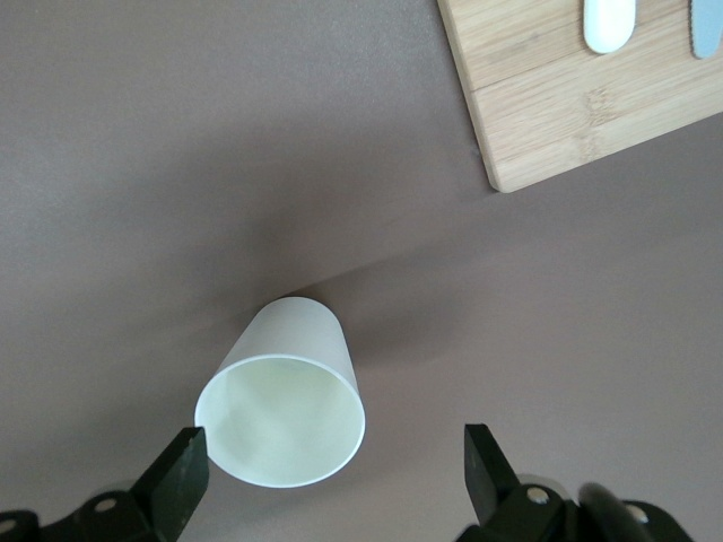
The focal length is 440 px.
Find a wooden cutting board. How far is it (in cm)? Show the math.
Pixel: (565, 102)
Opposite edges: (466, 98), (698, 32)
Size in pixels = √((698 - 466)² + (98 - 32)²) = 241 px
Actual size ≈ 11.1 cm
Depth = focal length × actual size / size in pixels = 440 × 11.1 / 241 = 20.3 cm
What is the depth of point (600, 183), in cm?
24.7
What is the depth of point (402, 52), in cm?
21.7
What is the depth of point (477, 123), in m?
0.22
